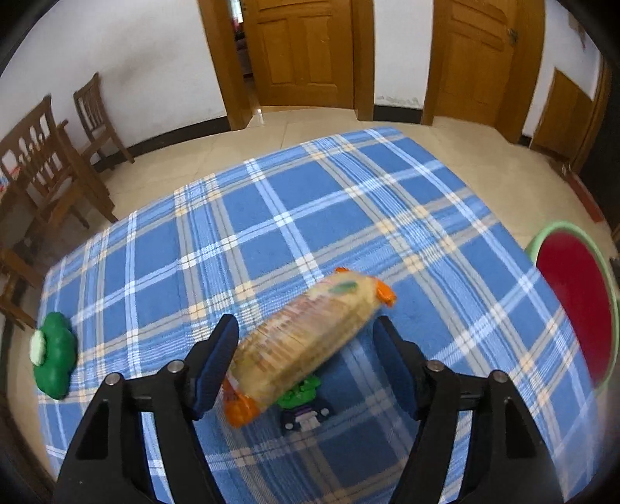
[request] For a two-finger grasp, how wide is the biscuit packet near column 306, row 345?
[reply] 3.6 cm
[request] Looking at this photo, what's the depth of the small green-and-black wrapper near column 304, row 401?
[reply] 10.7 cm
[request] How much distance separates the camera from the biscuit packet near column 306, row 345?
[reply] 10.5 cm
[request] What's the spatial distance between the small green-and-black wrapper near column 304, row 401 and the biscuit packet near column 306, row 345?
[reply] 3.4 cm
